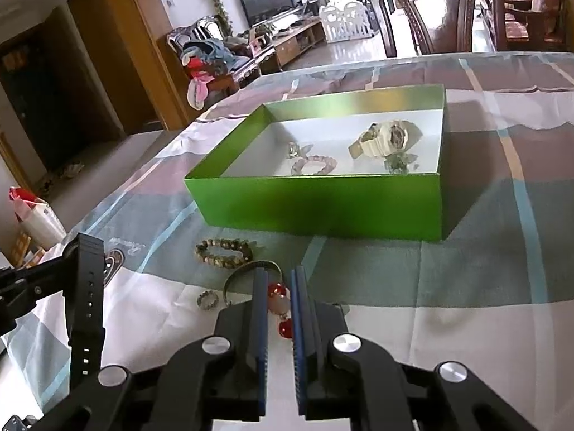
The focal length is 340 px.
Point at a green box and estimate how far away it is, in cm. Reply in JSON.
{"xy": [380, 204], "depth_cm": 28.4}
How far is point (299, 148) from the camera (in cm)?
51.2
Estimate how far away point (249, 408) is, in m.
0.06
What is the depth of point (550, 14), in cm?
163.5
